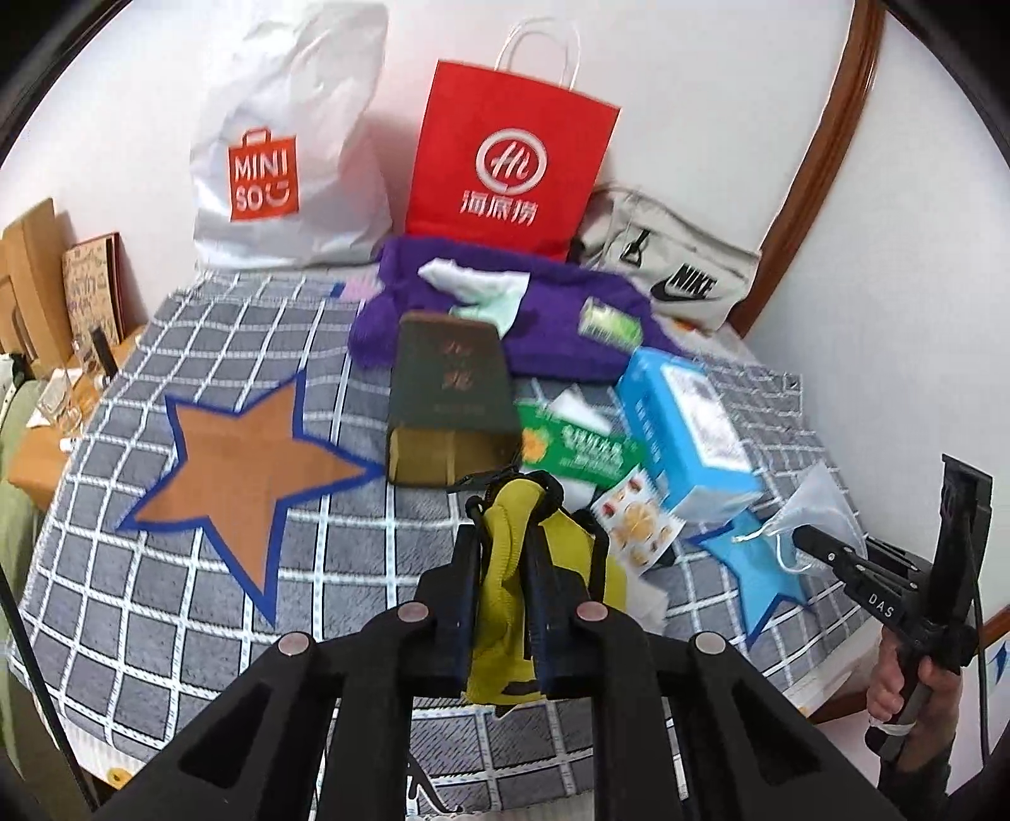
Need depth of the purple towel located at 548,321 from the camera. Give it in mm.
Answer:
435 millimeters
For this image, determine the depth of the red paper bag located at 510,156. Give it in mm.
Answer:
378 millimeters
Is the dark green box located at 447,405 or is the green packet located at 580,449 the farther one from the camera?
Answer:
the green packet
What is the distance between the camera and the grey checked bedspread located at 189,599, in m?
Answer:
0.158 meters
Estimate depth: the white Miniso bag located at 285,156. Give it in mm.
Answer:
259 millimeters
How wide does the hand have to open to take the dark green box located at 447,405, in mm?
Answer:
75 millimeters
